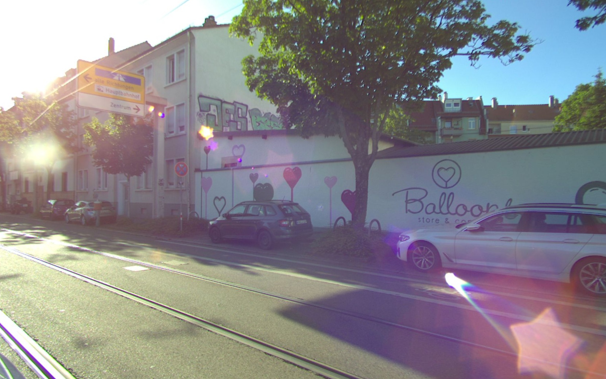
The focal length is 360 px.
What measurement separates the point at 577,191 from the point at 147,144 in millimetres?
18093

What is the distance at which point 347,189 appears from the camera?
13.5m

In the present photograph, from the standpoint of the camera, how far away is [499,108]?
62.8 meters

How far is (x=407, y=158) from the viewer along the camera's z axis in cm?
1206

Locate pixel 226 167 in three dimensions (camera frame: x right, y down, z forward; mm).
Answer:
(-3995, -1127, 18715)

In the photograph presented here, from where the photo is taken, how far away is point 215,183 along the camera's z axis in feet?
61.2

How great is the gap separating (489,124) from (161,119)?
2145 inches

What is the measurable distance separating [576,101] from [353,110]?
141 feet

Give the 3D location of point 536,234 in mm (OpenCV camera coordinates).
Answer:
(4254, 790, 6753)

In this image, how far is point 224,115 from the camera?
21523 mm

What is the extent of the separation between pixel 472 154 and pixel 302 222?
541 centimetres

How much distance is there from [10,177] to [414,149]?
51.0 metres

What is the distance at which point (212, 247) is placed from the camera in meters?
12.3

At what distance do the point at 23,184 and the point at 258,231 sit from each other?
44.6 meters

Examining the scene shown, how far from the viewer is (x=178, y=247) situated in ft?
38.0

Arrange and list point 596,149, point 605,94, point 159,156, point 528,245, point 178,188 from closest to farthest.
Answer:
point 528,245, point 596,149, point 159,156, point 178,188, point 605,94

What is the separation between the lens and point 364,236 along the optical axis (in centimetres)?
974

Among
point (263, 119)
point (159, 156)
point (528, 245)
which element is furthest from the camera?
point (263, 119)

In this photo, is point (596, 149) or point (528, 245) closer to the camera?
point (528, 245)

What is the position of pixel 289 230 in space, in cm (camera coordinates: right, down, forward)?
(-40, 121, 1087)

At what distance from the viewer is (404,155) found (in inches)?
548

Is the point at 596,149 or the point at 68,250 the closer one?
the point at 596,149

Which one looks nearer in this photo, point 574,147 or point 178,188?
point 574,147
